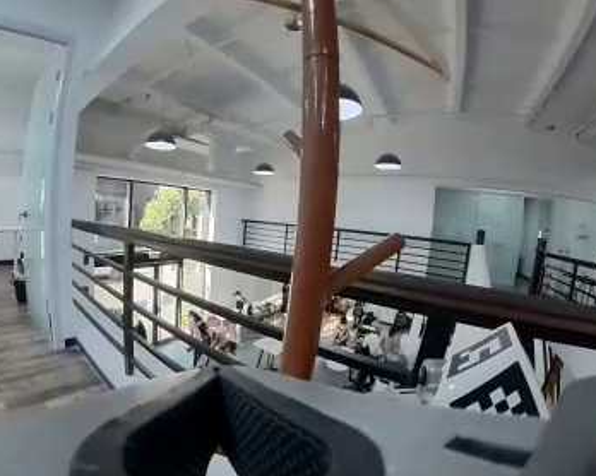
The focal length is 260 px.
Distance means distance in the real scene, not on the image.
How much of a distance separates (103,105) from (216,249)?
460.2 cm

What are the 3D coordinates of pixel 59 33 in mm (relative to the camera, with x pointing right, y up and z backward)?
(-1534, 1526, -1020)

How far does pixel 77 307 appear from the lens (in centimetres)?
166.5

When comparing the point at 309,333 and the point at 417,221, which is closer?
the point at 309,333

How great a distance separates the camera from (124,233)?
44.85 inches

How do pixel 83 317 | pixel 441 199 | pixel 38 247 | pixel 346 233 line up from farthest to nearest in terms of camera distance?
pixel 346 233 → pixel 441 199 → pixel 83 317 → pixel 38 247

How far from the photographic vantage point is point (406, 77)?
3961 millimetres

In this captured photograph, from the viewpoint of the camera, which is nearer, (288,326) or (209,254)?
(288,326)

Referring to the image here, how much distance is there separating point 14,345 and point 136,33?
8.073ft

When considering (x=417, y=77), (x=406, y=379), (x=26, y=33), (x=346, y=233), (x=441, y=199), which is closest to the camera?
(x=406, y=379)

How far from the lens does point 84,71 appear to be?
1.28 meters

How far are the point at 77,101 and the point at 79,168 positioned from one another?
3.03 metres

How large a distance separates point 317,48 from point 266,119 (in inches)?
218.91

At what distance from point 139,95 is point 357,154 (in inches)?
177.77

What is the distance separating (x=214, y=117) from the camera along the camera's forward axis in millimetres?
4736

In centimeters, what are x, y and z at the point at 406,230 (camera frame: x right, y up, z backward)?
(230.0, 16.2, -563.6)

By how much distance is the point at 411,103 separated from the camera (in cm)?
465.5

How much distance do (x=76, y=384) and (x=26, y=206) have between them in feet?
5.77

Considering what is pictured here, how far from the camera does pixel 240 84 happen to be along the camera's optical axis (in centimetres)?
387.9

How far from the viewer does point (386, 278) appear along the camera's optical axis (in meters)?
0.60

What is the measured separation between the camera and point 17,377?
34.40 inches

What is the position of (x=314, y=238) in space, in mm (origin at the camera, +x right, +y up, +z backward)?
(14, -1, -220)

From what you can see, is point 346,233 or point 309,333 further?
point 346,233
